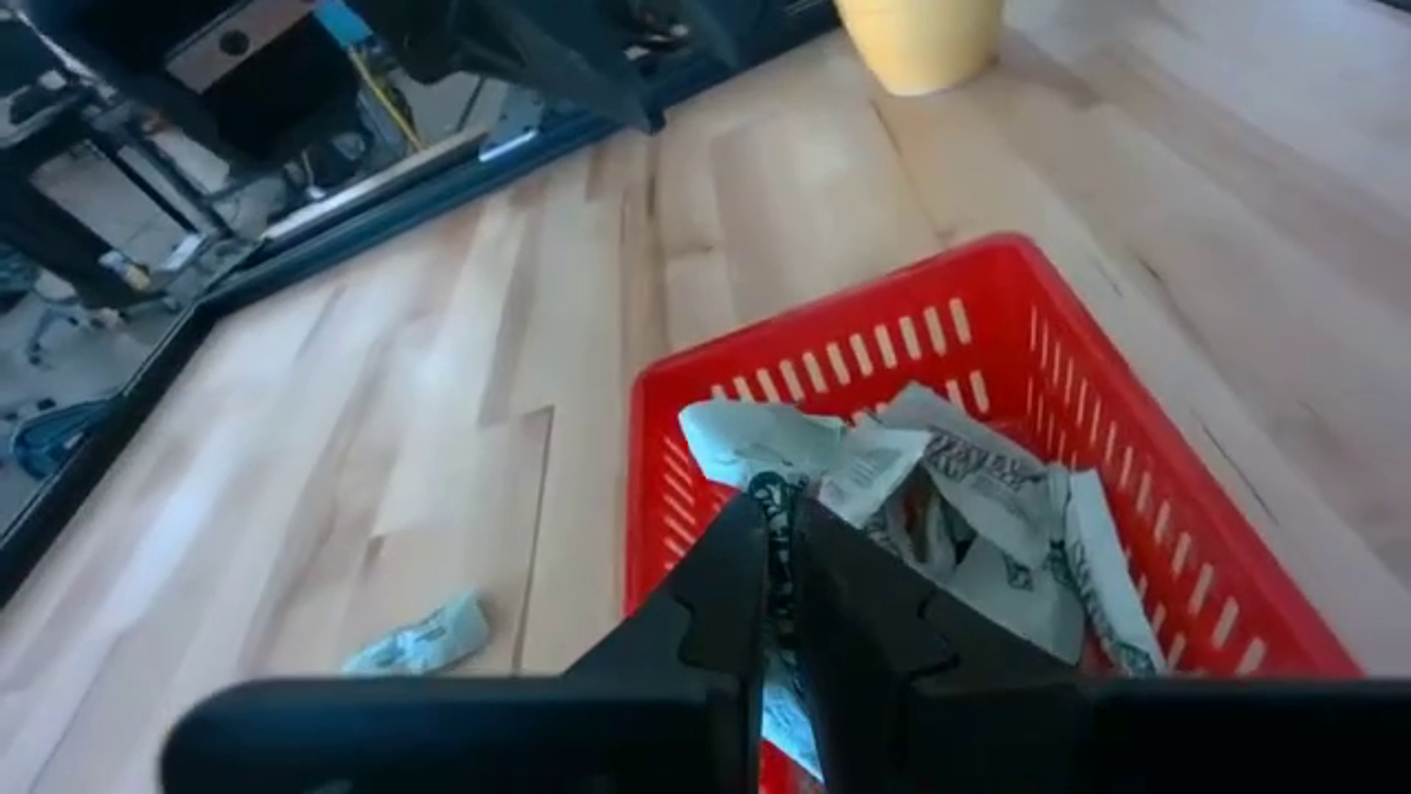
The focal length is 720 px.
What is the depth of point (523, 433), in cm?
31.5
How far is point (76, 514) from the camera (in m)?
0.45
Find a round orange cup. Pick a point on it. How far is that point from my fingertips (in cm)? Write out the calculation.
Where the fingertips would meet: pixel (777, 530), depth ≈ 11.0 cm
Round orange cup: pixel (922, 40), depth ≈ 35.6 cm
Forward = object depth − fingertip depth = 35.6 − 11.0 = 24.6 cm
Right of the fingertips ≈ 9.6 cm
Down from the fingertips ≈ -20.2 cm
Straight-line distance = √(forward² + right² + down²) = √(24.6² + 9.6² + (-20.2)²) = 33.2 cm
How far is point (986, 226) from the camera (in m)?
0.29
